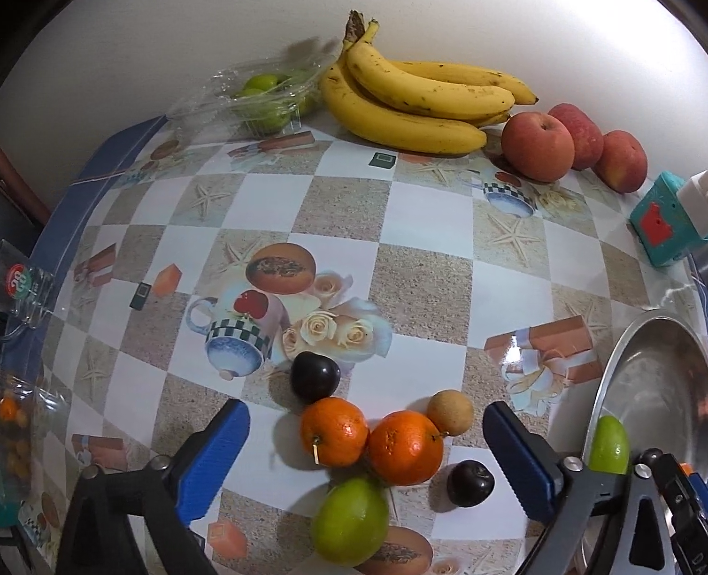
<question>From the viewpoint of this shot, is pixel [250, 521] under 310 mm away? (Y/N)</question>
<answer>Y</answer>
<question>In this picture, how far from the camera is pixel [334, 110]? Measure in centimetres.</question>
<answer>24 cm</answer>
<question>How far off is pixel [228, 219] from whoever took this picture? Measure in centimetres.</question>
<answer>22 cm</answer>
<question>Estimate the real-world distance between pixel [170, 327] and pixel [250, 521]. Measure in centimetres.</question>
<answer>15 cm</answer>
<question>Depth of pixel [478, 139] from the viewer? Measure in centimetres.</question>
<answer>22 cm</answer>
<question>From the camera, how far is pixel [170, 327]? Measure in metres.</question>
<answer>0.19 m</answer>
